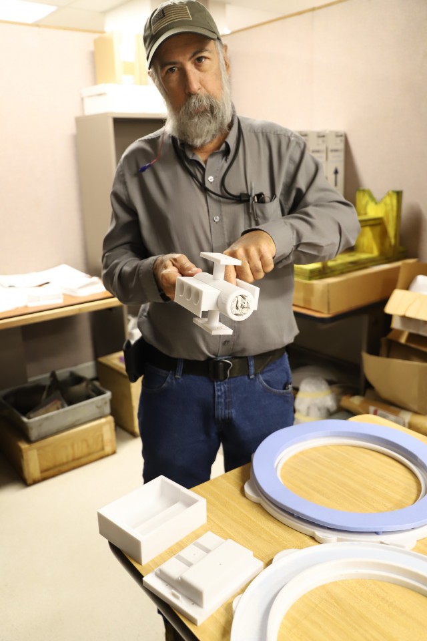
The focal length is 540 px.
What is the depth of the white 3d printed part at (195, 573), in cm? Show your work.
Endpoints: (168, 604), (239, 544)
Real size ≈ 13.7 cm
Size in the image = √((239 - 168)² + (604 - 544)²) = 93 px
Distance = focal length × real size / size in the image = 540 × 13.7 / 93 = 79.5 cm
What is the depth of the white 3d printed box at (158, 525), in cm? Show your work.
Endpoints: (112, 544), (192, 491)
Real size ≈ 16.3 cm
Size in the image = √((192 - 112)² + (544 - 491)²) = 96 px
Distance = focal length × real size / size in the image = 540 × 16.3 / 96 = 91.7 cm
